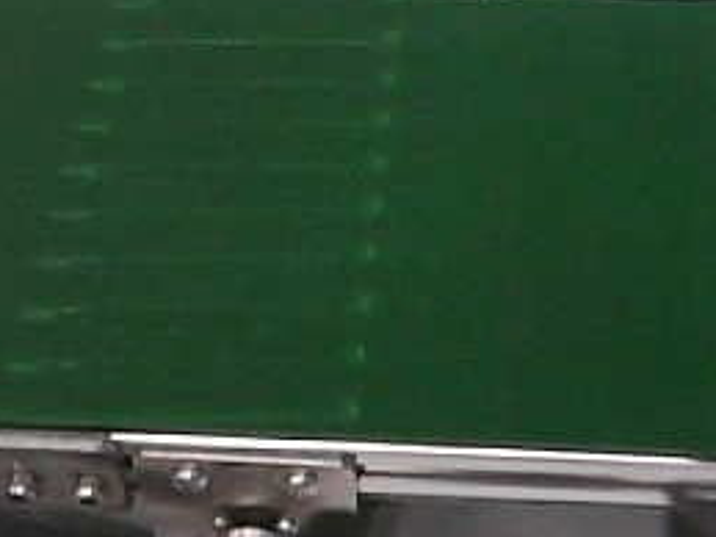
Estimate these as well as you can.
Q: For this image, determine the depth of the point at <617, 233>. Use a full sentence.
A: From where the picture was taken, the point at <617, 233> is about 0.330 m away.
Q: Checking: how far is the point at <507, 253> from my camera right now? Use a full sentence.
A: The z-distance from the camera to the point at <507, 253> is 0.329 m.
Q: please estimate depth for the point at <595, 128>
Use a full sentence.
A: The point at <595, 128> appears at a camera distance of 0.350 m.
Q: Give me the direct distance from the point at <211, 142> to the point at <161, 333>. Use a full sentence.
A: The distance separating the point at <211, 142> and the point at <161, 333> is roughly 0.059 m.
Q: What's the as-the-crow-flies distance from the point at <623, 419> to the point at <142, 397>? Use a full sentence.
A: The vector from the point at <623, 419> to the point at <142, 397> has a length of 0.108 m.
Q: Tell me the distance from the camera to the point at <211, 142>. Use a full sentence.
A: The point at <211, 142> appears at a camera distance of 0.356 m.
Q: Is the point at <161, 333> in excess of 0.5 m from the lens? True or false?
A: False
